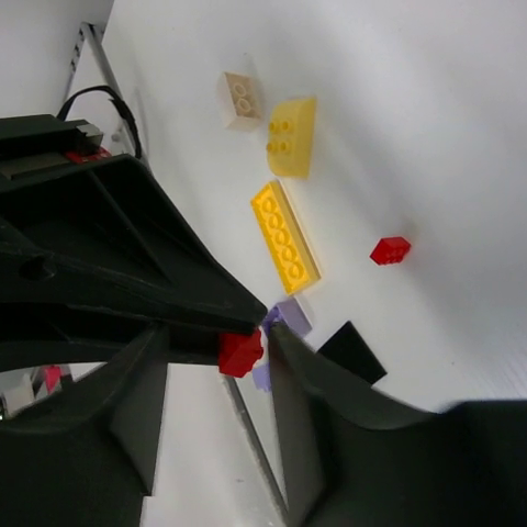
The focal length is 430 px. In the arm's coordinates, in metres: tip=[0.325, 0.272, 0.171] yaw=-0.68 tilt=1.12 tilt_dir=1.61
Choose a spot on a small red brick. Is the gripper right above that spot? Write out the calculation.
Small red brick: pixel (239, 351)
Going straight down, the gripper lands at: (217, 331)
Error right in the image: about 0.002 m
Error up in the image: about -0.009 m
Image right, in the arm's axes = (cos(yaw), sin(yaw)) = (cos(-0.68), sin(-0.68)) = (0.778, -0.629)
Image up, in the arm's axes = (-sin(yaw), cos(yaw)) = (0.629, 0.778)
Move = error right * image right + error up * image up = 0.002 * (0.778, -0.629) + (-0.009) * (0.629, 0.778) = (-0.004, -0.008) m
Target = tip + move = (0.325, 0.272) + (-0.004, -0.008) = (0.321, 0.264) m
Length of the move = sqrt((-0.004)^2 + (-0.008)^2) = 0.009 m
Lined up (within 0.02 m)? 0.009 < 0.02, so yes
